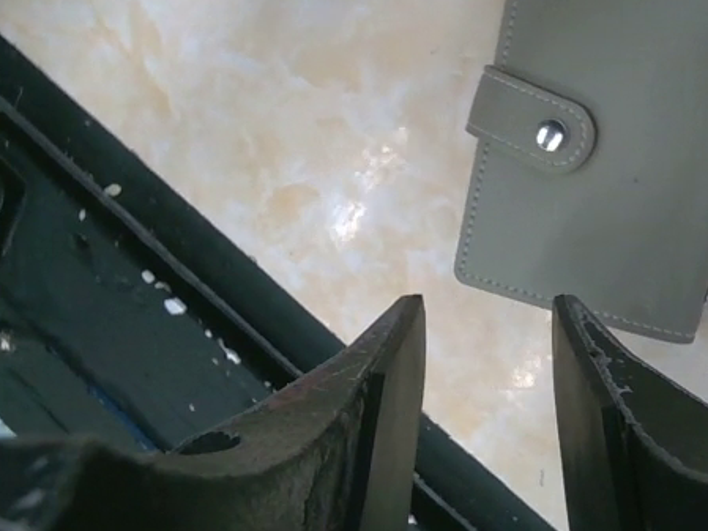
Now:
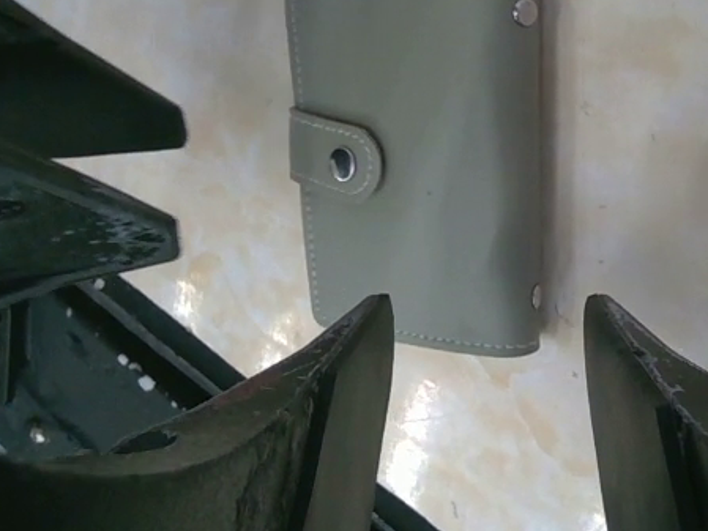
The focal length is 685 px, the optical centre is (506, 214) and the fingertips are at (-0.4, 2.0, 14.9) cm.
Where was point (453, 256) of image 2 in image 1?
[646, 243]
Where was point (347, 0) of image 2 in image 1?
out of view
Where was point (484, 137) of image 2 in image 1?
out of view
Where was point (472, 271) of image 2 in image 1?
[664, 261]
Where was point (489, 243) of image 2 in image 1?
[692, 239]
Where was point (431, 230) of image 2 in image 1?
[629, 215]
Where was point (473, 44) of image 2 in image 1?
out of view
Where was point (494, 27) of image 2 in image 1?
out of view
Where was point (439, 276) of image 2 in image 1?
[625, 259]
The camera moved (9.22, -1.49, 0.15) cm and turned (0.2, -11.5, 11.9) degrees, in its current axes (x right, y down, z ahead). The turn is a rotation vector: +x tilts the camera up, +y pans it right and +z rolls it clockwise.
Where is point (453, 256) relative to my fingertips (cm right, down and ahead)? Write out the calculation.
Match in image 1: (646, 243)
Lens distortion: small
With the camera's turn undone = (646, 243) rotated by (-0.2, 11.5, -11.9) degrees = (800, 201)
Parallax in x = 800 - 453 = 347 px
Pixels from centre = 800 - 506 = 294 px
Depth = (focal length * move right - pixels from centre * move ahead) / parallax = (685 * 9.22 - 294 * 0.15) / 347 = (6315.7 - 44.1) / 347 = 6271.6 / 347 = 18.1 cm
Right of the camera = (x - centre x) * depth / focal length = (453 - 506) * 18.1 / 685 = -1.4 cm
Down from the camera = (y - centre y) * depth / focal length = (256 - 214) * 18.1 / 685 = 1.1 cm
Offset = (right, down, depth) - fingertips = (-1.4, 1.1, 18.1) - (-0.4, 2.0, 14.9) = (-1.0, -0.9, 3.2) cm
Between the fingers? no
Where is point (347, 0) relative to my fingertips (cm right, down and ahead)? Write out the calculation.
Match in image 1: out of view, so can't triangulate
Estimated depth ~ 18.8 cm
Right of the camera = (x - centre x) * depth / focal length = (347 - 506) * 18.8 / 685 = -4.4 cm
Down from the camera = (y - centre y) * depth / focal length = (0 - 214) * 18.8 / 685 = -5.9 cm
Offset = (right, down, depth) - fingertips = (-4.4, -5.9, 18.8) - (-0.4, 2.0, 14.9) = (-4.0, -7.9, 3.9) cm
Between the fingers? no
